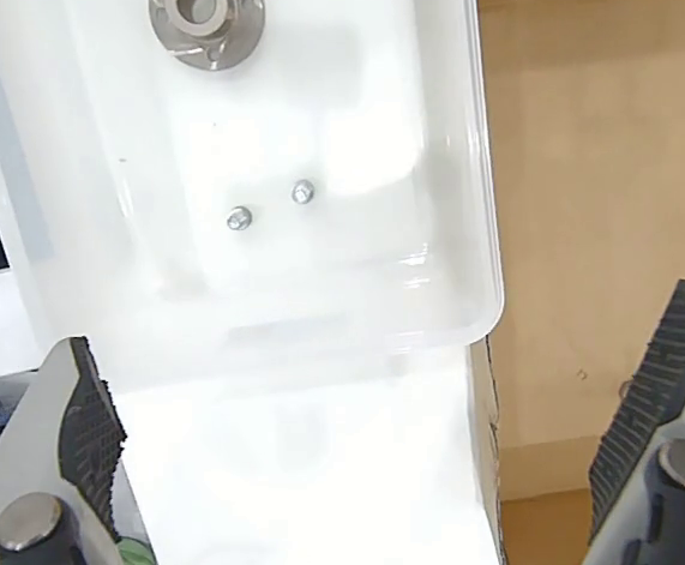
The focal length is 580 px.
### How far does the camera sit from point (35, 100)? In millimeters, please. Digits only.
316

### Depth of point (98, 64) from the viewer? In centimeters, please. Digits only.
31.2

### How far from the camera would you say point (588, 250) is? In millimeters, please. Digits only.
323

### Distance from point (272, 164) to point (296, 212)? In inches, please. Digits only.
1.1

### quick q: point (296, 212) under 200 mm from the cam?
No.

